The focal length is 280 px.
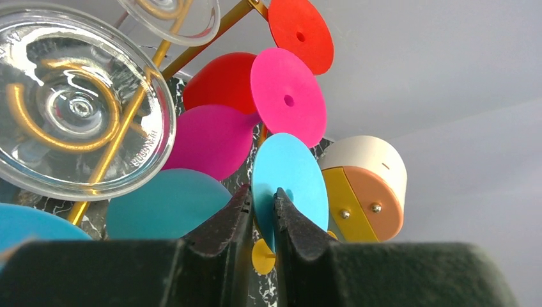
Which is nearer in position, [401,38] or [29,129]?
[29,129]

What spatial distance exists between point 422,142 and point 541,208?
34.7cm

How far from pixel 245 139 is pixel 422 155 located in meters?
0.900

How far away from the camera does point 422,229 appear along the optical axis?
0.904m

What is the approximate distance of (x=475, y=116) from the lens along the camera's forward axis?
858 millimetres

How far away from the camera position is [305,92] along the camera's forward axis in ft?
0.654

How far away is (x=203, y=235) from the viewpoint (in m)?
0.079

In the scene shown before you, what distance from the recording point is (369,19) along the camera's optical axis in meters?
0.469

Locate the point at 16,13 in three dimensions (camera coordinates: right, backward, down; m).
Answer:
(-0.078, -0.086, -0.045)

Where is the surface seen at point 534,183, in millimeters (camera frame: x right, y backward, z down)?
(729, -741, 75)

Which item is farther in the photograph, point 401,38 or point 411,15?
point 401,38

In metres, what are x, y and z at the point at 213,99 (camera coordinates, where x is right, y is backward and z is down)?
(-0.053, -0.280, -0.058)

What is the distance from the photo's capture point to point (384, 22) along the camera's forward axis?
0.478 metres

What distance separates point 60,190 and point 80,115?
0.029 metres

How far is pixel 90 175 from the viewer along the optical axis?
0.303 ft

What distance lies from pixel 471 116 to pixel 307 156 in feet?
3.081

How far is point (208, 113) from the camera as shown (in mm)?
239

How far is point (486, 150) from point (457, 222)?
0.765 ft

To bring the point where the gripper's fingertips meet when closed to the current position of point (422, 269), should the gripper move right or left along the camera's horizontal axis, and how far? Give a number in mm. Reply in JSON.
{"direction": "right", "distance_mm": 20}

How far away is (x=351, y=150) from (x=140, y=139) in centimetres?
61.6

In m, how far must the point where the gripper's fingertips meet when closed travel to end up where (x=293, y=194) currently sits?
0.020

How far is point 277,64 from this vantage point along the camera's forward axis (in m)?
0.188

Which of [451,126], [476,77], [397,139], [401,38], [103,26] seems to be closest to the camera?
[103,26]

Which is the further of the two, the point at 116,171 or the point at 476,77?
the point at 476,77

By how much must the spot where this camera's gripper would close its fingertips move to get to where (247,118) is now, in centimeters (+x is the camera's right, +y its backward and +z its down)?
(-1.3, -8.3, -5.0)

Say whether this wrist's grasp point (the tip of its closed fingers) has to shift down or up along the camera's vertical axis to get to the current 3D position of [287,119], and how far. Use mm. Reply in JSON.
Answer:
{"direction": "up", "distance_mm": 41}

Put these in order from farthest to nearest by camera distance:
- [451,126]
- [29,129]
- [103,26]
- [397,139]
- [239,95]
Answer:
[397,139] > [451,126] > [239,95] > [103,26] > [29,129]
